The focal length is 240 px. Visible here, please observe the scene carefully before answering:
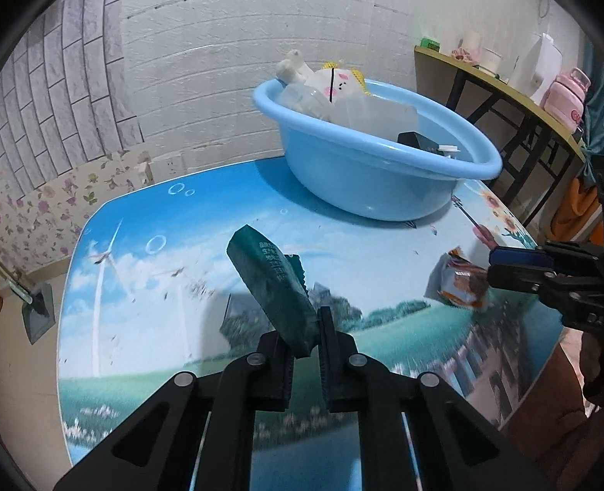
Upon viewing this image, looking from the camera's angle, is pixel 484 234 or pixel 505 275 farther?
pixel 484 234

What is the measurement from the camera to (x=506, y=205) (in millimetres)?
551

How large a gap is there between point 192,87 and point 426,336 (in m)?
0.71

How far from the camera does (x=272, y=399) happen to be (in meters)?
0.07

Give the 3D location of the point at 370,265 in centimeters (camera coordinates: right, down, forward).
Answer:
(5.5, 1.6, 18.3)

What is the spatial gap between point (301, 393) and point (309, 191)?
0.18m

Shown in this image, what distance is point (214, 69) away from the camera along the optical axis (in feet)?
1.53

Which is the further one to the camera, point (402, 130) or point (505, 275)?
point (402, 130)

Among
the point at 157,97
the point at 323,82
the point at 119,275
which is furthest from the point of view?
the point at 157,97

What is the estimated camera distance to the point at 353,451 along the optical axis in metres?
0.10

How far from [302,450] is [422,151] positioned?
18.6 centimetres

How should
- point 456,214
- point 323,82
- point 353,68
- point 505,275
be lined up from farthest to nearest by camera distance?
1. point 353,68
2. point 456,214
3. point 323,82
4. point 505,275

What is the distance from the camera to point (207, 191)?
23.3 cm

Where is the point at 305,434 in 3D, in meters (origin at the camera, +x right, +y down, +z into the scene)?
(0.002, 0.108, 0.104)

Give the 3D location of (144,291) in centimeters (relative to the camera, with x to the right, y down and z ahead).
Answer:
(-12.6, 3.5, 15.6)

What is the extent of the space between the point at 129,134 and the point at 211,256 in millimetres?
629

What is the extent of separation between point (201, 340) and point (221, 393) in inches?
3.60

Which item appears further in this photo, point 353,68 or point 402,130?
point 353,68

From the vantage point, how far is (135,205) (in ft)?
0.72

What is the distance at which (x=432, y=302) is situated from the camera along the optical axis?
0.16 m

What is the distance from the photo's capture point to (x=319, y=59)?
53.1cm

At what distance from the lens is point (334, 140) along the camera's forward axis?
4.97 inches

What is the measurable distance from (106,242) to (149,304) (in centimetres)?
10.6
